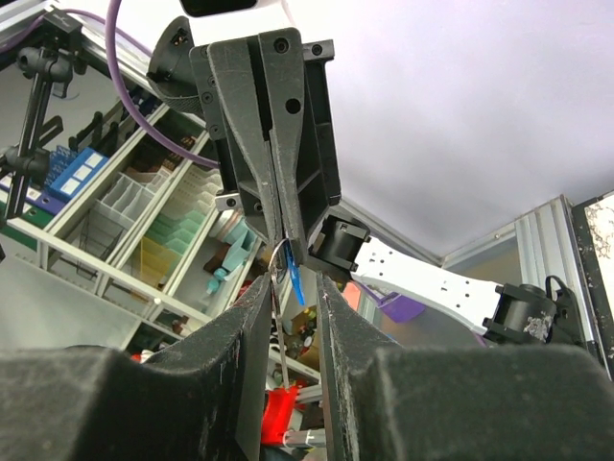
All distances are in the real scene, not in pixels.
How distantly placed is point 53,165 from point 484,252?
86.45 inches

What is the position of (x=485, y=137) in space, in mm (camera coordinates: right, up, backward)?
(296, 159, -628)

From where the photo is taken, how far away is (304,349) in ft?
7.411

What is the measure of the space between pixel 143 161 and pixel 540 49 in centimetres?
231.4

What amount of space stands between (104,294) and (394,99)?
204.6 centimetres

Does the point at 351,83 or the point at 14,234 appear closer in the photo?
the point at 351,83

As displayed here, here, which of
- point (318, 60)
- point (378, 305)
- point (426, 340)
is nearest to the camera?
point (318, 60)

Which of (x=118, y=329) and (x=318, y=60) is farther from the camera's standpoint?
(x=118, y=329)

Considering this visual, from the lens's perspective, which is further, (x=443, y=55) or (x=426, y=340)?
(x=426, y=340)

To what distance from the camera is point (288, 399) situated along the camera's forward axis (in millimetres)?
1080

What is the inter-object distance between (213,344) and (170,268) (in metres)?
2.138

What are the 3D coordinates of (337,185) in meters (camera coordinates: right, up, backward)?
(0.017, 0.029, -0.233)

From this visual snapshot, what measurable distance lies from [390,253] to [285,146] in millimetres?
373

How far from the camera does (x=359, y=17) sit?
0.537 m

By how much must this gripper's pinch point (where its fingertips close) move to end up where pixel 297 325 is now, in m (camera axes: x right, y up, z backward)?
(-0.070, -0.582, -2.309)

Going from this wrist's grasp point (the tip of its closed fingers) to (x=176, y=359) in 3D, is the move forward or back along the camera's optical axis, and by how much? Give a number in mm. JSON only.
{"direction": "back", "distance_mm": 81}

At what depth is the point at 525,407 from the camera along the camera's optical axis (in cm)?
3.0

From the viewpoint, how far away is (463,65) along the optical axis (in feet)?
1.801

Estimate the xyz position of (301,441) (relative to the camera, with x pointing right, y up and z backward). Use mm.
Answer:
(-19, -503, -902)

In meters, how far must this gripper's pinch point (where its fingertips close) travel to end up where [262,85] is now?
0.108

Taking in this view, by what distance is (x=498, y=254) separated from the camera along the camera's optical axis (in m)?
0.743

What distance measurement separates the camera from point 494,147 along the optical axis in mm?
637

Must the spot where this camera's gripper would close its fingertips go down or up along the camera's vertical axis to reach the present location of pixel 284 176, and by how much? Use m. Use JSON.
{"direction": "up", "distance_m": 0.046}

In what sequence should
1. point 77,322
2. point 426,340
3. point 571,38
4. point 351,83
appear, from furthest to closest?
point 77,322 → point 426,340 → point 351,83 → point 571,38

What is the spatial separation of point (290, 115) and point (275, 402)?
1044 mm

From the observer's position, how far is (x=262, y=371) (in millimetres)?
121

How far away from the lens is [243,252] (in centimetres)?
232.0
